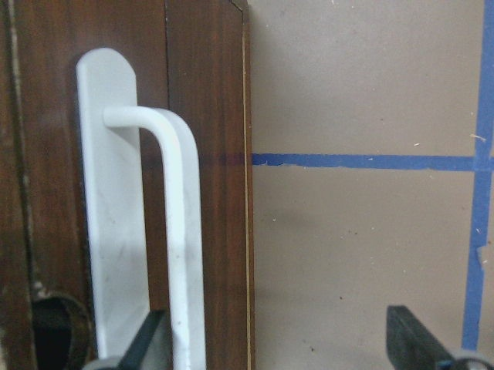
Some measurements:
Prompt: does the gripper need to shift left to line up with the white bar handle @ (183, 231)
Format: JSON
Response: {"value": true}

